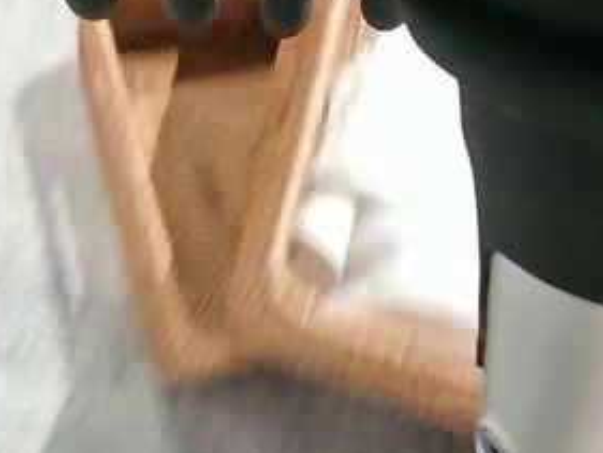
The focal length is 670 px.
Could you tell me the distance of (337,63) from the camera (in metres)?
0.341

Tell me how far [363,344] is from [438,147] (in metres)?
0.118

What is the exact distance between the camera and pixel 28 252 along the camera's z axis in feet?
1.571

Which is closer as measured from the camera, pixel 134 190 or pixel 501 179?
pixel 501 179

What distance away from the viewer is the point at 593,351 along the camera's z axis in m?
0.078

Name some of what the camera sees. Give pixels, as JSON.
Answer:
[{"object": "basket", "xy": [189, 190]}]

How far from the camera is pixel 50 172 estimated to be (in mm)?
501

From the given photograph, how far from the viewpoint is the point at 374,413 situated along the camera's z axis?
534 millimetres

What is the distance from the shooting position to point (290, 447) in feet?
1.648

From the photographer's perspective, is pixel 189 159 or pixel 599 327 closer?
pixel 599 327

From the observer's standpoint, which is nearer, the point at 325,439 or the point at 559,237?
the point at 559,237

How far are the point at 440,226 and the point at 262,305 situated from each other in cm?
10.6

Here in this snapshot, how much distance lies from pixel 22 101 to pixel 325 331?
34.2cm

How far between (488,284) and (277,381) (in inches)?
17.42

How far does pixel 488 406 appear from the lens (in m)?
0.097

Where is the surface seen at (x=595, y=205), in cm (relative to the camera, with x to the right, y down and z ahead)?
(2.8, -0.2, 6.8)

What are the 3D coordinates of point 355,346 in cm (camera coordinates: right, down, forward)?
(2.3, 5.4, 31.4)

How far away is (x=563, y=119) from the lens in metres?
0.064
